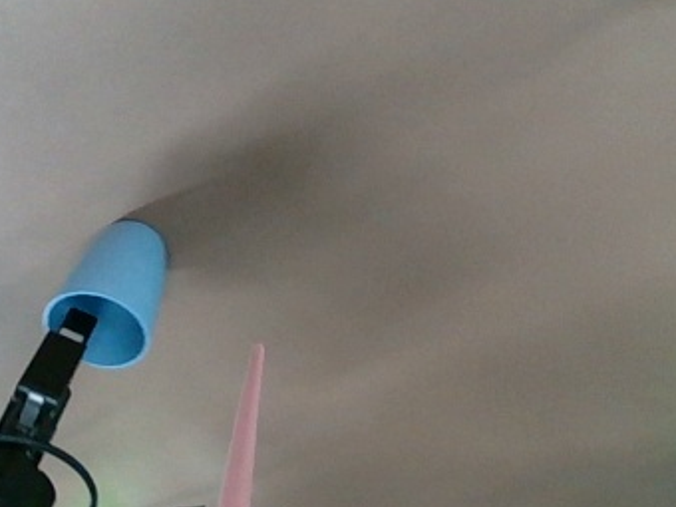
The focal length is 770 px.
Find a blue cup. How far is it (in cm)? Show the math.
Position in the image: (116, 283)
Edge pixels: (78, 265), (154, 320)
Apparent size = √((154 − 78)² + (320 − 265)²) = 94 px
Physical size ≈ 7.0 cm
Depth = focal length × physical size ÷ apparent size = 770 × 7.0 ÷ 94 = 57.3 cm
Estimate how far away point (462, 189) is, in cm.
56.2
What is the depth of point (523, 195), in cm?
55.8
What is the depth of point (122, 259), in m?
0.570
